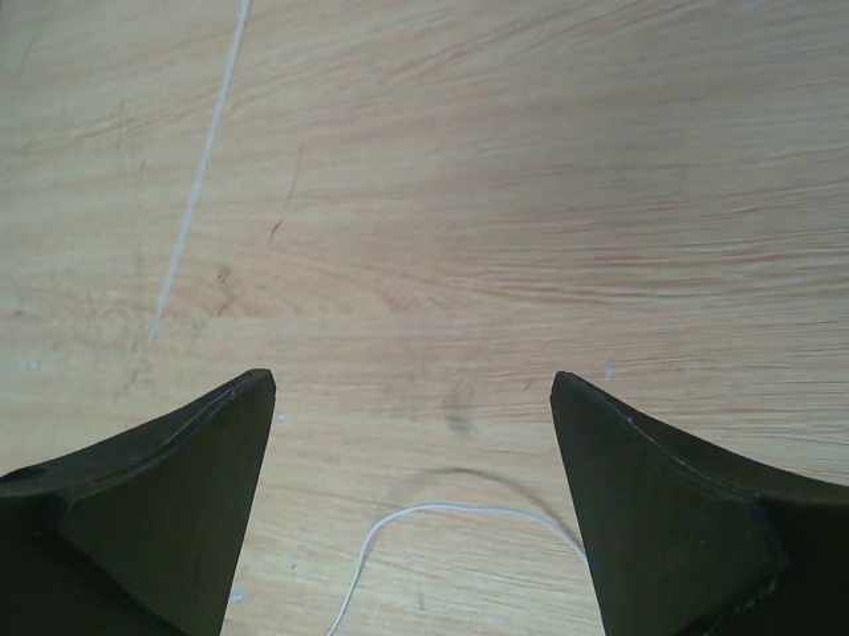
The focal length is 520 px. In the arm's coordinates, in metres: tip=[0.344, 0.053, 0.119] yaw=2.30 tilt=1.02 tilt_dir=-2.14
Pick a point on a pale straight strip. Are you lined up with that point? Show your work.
Pale straight strip: at (163, 294)
Going straight down, the gripper lands at: (514, 374)
Offset right in the picture ≈ -0.219 m
Offset up in the picture ≈ 0.049 m
Picture right, in the arm's axes = (cos(yaw), sin(yaw)) = (cos(2.30), sin(2.30)) = (-0.666, 0.746)
Picture up, in the arm's axes = (-sin(yaw), cos(yaw)) = (-0.746, -0.666)
Move = offset right · picture right + offset up · picture up = -0.219 · (-0.666, 0.746) + 0.049 · (-0.746, -0.666) = (0.109, -0.196) m
Target = tip + move = (0.344, 0.053) + (0.109, -0.196) = (0.453, -0.143) m
Distance to move = √(0.109² + (-0.196)²) = 0.224 m
Lined up (within 0.02 m)? 0.224 ≥ 0.02, so no
